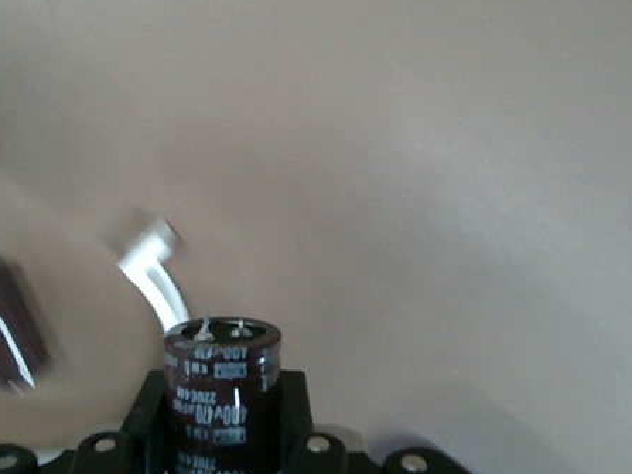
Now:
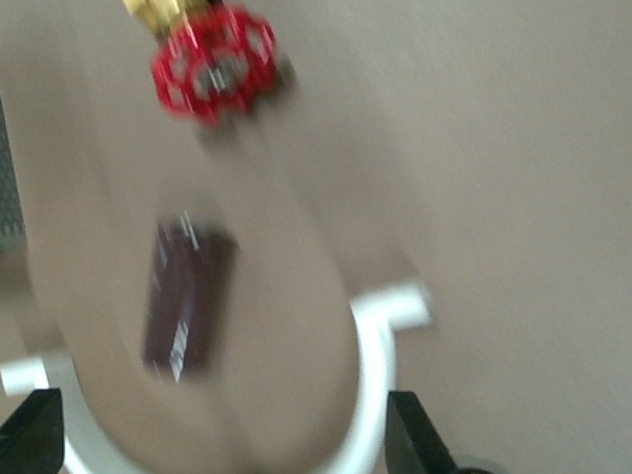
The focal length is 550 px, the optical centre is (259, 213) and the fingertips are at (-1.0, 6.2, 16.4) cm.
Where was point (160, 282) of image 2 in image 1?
out of view
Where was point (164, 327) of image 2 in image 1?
[0, 353]
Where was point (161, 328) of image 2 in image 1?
out of view
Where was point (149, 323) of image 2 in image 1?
out of view
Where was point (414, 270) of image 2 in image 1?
[153, 214]
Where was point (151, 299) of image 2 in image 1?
out of view
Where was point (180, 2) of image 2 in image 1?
out of view
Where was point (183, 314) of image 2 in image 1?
[6, 337]
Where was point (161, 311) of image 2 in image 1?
out of view
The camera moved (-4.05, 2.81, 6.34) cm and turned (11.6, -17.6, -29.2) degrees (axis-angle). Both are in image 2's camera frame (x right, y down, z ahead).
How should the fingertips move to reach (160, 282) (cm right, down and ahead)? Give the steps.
Match in image 1: out of view, so can't triangulate
Estimated depth: about 23.1 cm
Right of the camera = (x - centre x) * depth / focal length = (160 - 259) * 23.1 / 550 = -4.2 cm
Down from the camera = (y - centre y) * depth / focal length = (282 - 213) * 23.1 / 550 = 2.9 cm
From the fingertips = (right, down, depth) - fingertips = (-4.2, 2.9, 23.1) - (-1.0, 6.2, 16.4) = (-3.2, -3.3, 6.7) cm
Would closing now pinch that exact spot? no
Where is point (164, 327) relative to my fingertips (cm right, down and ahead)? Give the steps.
Match in image 1: (0, 353)
Lens distortion: too large to triangulate
Estimated depth: about 23.1 cm
Right of the camera = (x - centre x) * depth / focal length = (164 - 259) * 23.1 / 550 = -4.0 cm
Down from the camera = (y - centre y) * depth / focal length = (327 - 213) * 23.1 / 550 = 4.8 cm
From the fingertips = (right, down, depth) - fingertips = (-4.0, 4.8, 23.1) - (-1.0, 6.2, 16.4) = (-3.0, -1.4, 6.7) cm
Would closing now pinch that exact spot? no
